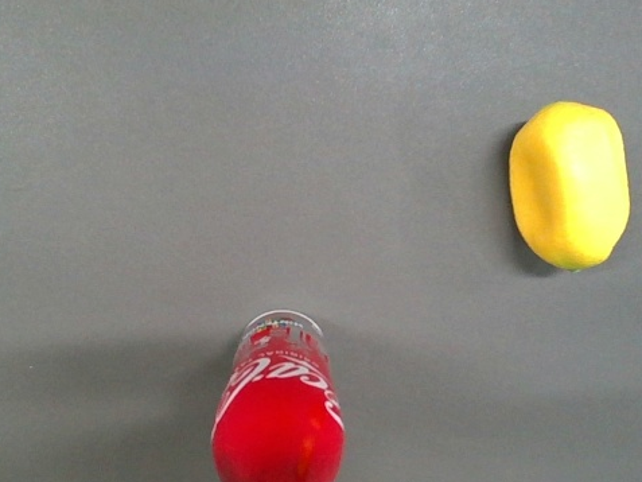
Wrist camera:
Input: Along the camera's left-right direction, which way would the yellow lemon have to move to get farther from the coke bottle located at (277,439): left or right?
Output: right
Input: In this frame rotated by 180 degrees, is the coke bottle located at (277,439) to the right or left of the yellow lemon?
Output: right
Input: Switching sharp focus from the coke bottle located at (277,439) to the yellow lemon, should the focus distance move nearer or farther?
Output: farther
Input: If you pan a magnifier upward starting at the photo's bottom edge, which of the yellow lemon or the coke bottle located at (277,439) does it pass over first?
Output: the coke bottle
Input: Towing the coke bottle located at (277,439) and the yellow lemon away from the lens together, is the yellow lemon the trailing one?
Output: no
